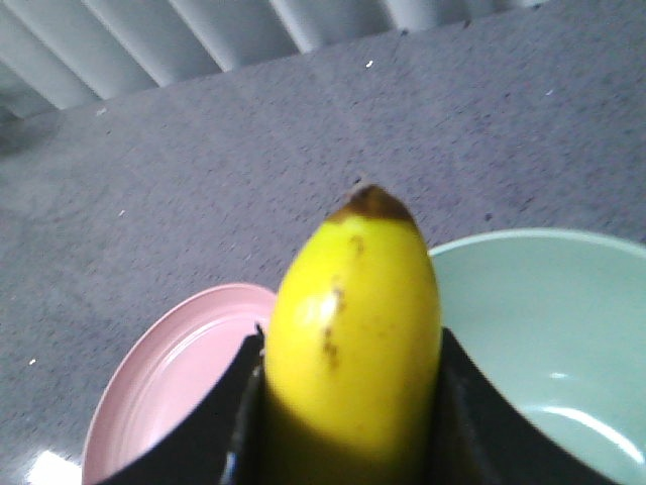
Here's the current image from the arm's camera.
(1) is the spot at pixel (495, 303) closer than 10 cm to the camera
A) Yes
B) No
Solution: B
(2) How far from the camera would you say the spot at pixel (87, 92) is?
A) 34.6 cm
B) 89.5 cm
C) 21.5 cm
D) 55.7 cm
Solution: B
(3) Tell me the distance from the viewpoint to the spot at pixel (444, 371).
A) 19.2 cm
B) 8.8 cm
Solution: B
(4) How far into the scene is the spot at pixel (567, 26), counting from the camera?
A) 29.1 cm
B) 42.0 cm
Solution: B
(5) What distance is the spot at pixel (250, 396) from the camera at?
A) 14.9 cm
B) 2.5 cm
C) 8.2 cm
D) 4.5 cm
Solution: C
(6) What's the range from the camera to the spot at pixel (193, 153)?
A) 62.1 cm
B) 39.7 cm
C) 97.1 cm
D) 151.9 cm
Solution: A
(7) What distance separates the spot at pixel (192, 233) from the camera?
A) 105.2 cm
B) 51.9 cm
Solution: B
